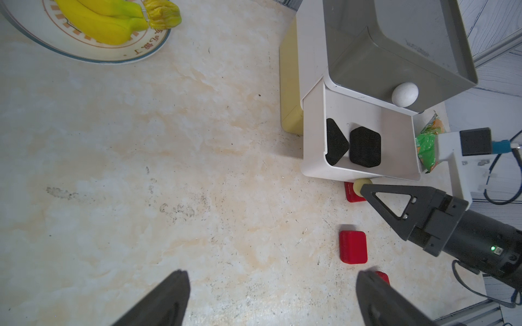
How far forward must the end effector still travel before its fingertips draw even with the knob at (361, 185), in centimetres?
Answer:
17.4 centimetres in the pointing direction.
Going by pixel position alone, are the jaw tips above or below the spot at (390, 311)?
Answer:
In the photo, the jaw tips are above the spot at (390, 311).
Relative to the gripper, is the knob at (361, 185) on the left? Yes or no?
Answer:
No.
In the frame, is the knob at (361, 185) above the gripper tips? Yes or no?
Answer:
Yes.
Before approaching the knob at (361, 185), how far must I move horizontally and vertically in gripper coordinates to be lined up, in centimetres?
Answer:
The gripper should go 14.0 centimetres to the right and 5.1 centimetres down.
